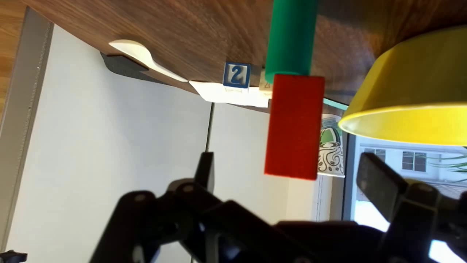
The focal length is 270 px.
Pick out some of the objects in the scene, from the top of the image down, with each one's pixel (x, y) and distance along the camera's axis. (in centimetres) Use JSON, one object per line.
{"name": "green cylinder", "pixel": [290, 48], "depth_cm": 15.9}
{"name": "white plastic spoon", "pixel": [134, 49], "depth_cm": 29.3}
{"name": "blue number block", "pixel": [236, 75], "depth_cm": 30.9}
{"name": "yellow bowl", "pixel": [416, 91], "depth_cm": 17.1}
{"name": "red rectangular block", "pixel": [292, 149], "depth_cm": 15.0}
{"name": "white patterned paper cup", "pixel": [331, 156], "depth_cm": 48.9}

